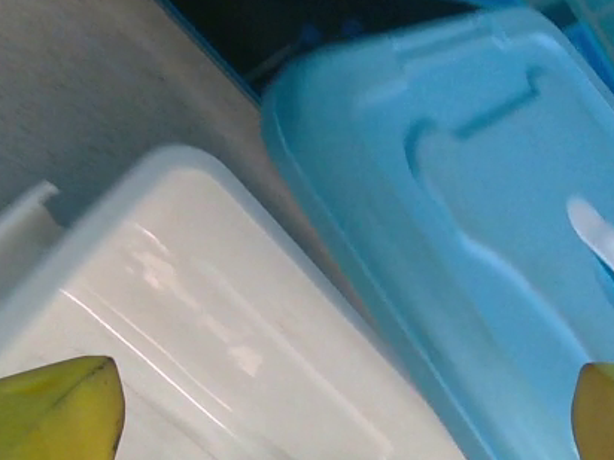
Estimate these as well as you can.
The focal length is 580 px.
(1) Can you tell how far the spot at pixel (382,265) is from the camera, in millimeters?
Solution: 197 millimeters
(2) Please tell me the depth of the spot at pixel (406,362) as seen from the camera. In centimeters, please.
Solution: 20.4 centimeters
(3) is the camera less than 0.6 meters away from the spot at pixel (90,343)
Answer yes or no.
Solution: yes
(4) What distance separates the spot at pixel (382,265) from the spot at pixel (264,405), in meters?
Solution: 0.263 meters
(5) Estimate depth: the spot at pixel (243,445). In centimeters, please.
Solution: 46.2 centimeters
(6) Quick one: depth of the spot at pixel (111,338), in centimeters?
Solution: 41.4 centimeters
